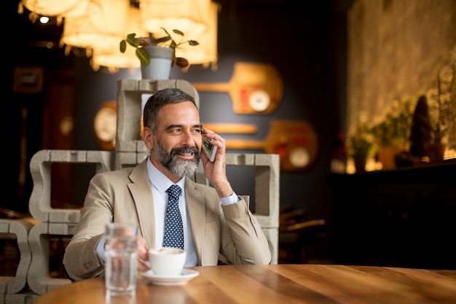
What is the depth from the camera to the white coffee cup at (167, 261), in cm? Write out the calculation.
Edge pixels: (149, 259), (185, 259)
Actual size across the view ≈ 9.7 cm
Size in pixels = 185 − 149 = 36 px
Focal length ≈ 610 px
Distance from the camera = focal length × actual size / size in pixels = 610 × 9.7 / 36 = 164.4 cm
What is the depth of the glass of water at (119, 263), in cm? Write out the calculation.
Edge pixels: (120, 223), (120, 295)
Actual size across the view ≈ 17.1 cm
Size in pixels = 295 − 223 = 72 px
Distance from the camera = focal length × actual size / size in pixels = 610 × 17.1 / 72 = 144.9 cm
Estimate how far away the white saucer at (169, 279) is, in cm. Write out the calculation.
Edge pixels: (141, 275), (199, 273)
Actual size across the view ≈ 15.1 cm
Size in pixels = √((199 − 141)² + (275 − 273)²) = 58 px
Distance from the camera = focal length × actual size / size in pixels = 610 × 15.1 / 58 = 158.8 cm
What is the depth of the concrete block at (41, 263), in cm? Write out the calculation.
Edge pixels: (40, 222), (43, 294)
Actual size across the view ≈ 37.8 cm
Size in pixels = √((43 − 40)² + (294 − 222)²) = 72 px
Distance from the camera = focal length × actual size / size in pixels = 610 × 37.8 / 72 = 320.2 cm
